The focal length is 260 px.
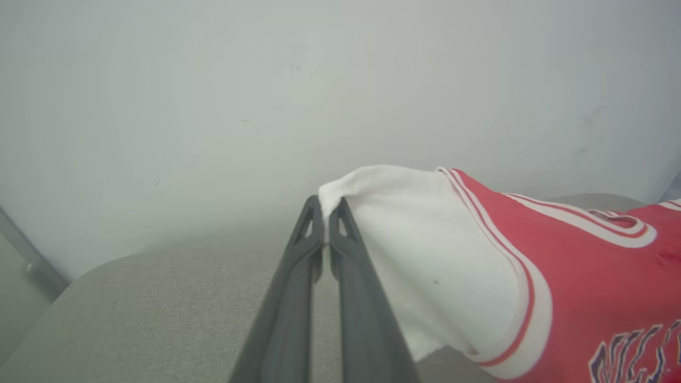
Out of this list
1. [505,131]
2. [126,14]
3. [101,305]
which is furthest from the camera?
[505,131]

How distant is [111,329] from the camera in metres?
0.315

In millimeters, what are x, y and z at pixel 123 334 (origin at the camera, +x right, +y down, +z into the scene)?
(-265, 186, 309)

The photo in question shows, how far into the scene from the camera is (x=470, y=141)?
1.955 ft

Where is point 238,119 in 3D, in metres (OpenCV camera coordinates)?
(-0.195, -0.126, 0.508)

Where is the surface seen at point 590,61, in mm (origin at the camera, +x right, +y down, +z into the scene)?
(550, -266, 536)

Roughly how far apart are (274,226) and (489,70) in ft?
1.933

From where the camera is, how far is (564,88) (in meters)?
0.558

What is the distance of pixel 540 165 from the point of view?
65.7 cm

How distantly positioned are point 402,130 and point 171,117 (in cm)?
46.2

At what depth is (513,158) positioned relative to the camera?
2.081 ft

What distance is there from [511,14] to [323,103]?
393 mm

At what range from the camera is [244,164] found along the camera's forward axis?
1.829ft

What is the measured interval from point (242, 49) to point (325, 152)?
24.7cm

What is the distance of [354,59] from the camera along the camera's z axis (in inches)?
18.93

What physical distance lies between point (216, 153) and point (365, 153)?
314 millimetres

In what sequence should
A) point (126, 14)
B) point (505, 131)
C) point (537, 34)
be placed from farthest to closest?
1. point (505, 131)
2. point (537, 34)
3. point (126, 14)

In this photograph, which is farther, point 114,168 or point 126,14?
point 114,168

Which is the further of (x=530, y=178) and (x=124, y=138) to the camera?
(x=530, y=178)

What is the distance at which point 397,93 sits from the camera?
20.54 inches

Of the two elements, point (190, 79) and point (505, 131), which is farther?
point (505, 131)

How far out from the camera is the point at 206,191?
57.9 cm

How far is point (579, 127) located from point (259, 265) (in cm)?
79.0
